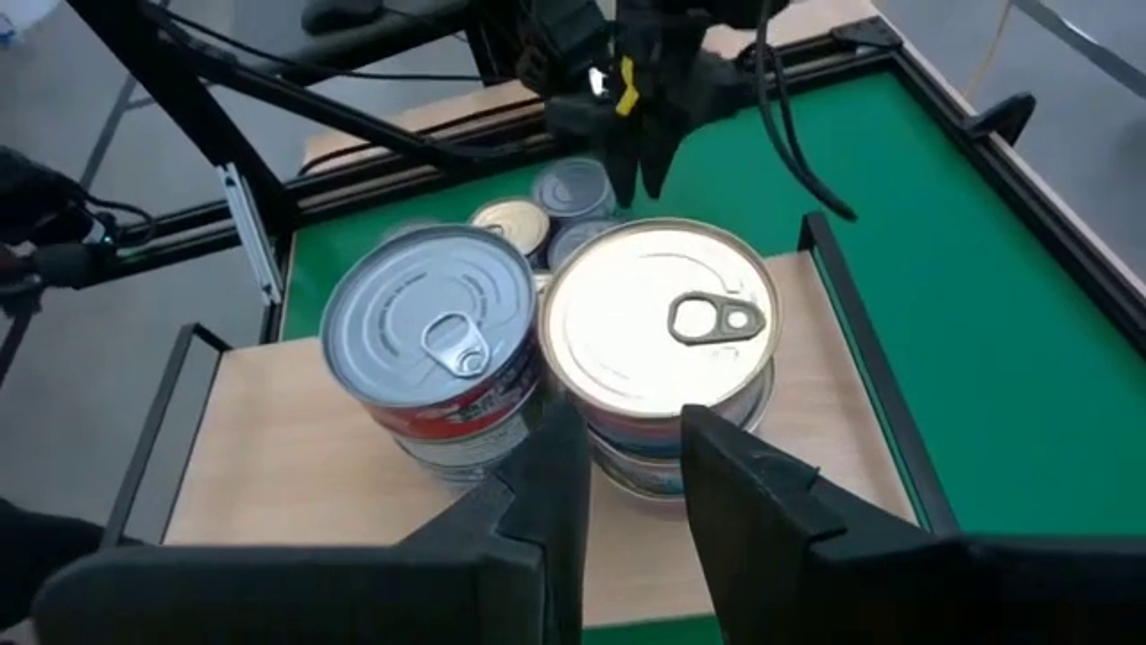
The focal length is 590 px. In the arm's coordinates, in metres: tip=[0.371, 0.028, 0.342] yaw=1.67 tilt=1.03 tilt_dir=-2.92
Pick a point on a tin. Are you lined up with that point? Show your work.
Tin: at (432, 355)
Where the gripper would land if it went straight down: below the picture
Offset right in the picture ≈ -0.080 m
Offset up in the picture ≈ 0.071 m
Picture right, in the arm's axes = (cos(yaw), sin(yaw)) = (cos(1.67), sin(1.67)) = (-0.099, 0.995)
Picture up, in the arm's axes = (-sin(yaw), cos(yaw)) = (-0.995, -0.099)
Move = offset right × picture right + offset up × picture up = -0.080 × (-0.099, 0.995) + 0.071 × (-0.995, -0.099) = (-0.063, -0.087) m
New position = tip + move = (0.371, 0.028) + (-0.063, -0.087) = (0.308, -0.059) m
Length of the move = √((-0.063)² + (-0.087)²) = 0.107 m
Lined up (within 0.02 m)? 0.107 ≥ 0.02, so no
